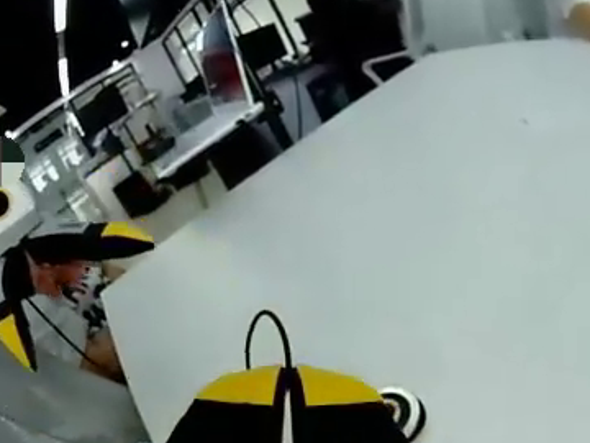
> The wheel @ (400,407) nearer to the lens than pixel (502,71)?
Yes.
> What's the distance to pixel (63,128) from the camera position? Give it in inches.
172 in.
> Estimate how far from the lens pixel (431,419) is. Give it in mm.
180 mm.
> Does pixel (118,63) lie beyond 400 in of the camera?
No.
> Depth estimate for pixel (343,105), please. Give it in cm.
207 cm.
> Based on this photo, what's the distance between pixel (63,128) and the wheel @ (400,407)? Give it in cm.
575 cm.
